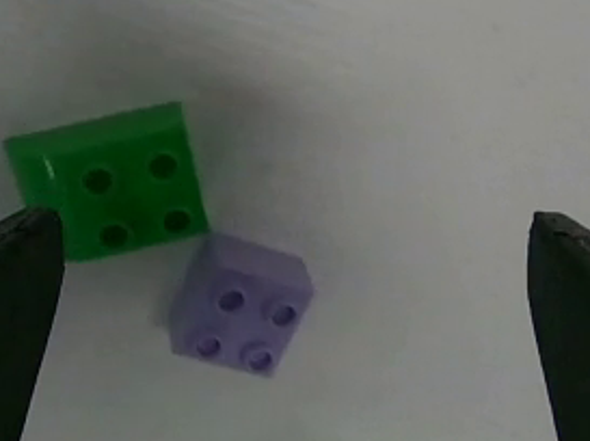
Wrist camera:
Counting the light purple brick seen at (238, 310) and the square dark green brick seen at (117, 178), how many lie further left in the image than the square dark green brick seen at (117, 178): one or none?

none

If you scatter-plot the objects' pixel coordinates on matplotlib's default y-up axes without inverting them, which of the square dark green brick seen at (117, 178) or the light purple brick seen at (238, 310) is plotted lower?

the square dark green brick

